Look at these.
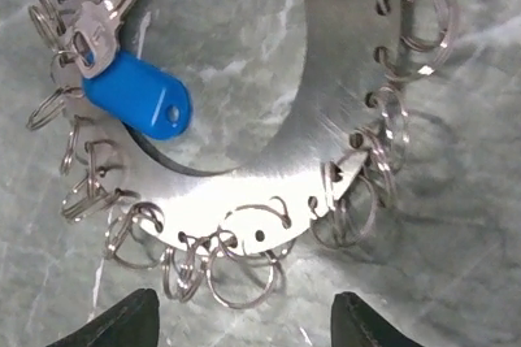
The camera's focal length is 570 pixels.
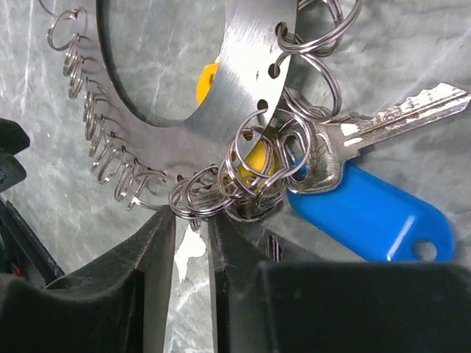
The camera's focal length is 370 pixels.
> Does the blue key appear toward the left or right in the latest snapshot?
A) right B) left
A
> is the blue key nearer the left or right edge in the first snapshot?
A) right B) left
B
